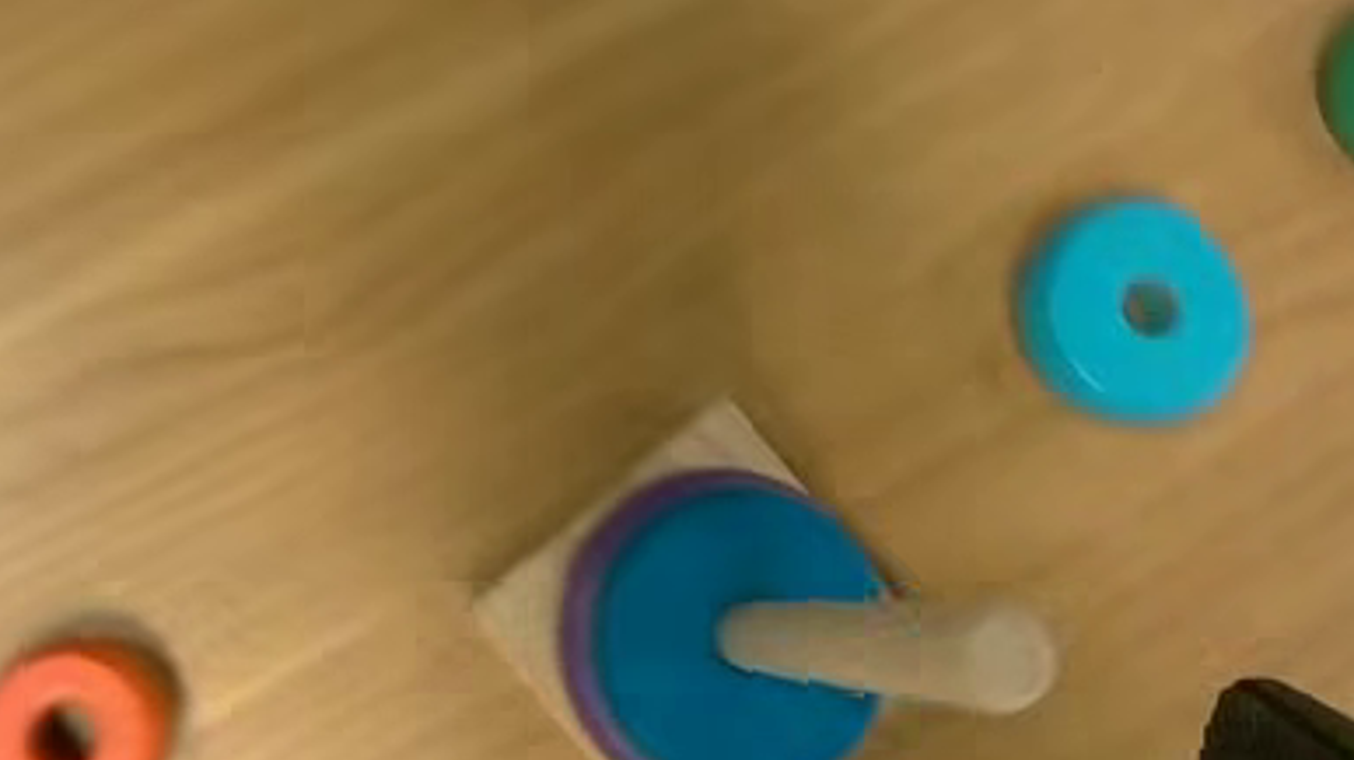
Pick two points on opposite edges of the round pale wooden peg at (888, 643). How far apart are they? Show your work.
Actual size ≈ 1.5 cm
Edges: (884, 694), (893, 596)
Size in pixels = √((893 - 884)² + (694 - 596)²) = 98 px
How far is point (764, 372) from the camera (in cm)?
36.9
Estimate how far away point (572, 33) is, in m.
0.383
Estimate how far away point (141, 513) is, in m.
0.342
